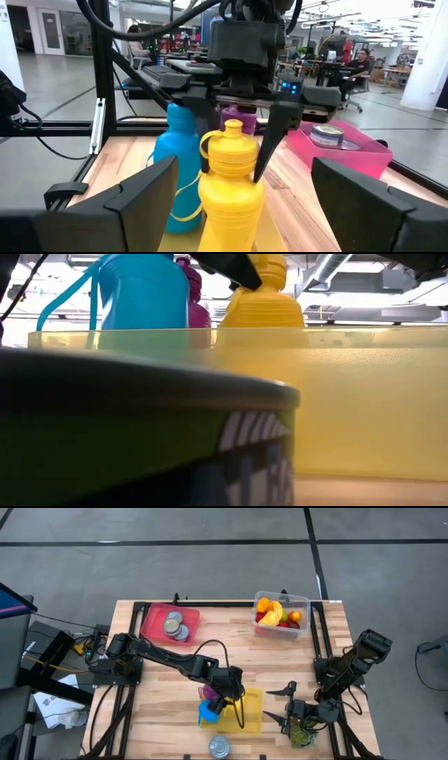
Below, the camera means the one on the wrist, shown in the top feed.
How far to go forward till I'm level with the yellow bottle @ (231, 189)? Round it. 8 centimetres.
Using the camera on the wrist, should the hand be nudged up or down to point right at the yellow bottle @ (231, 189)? Down.
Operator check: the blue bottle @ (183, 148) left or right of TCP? Left.
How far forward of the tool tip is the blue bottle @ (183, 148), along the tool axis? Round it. 17 centimetres.
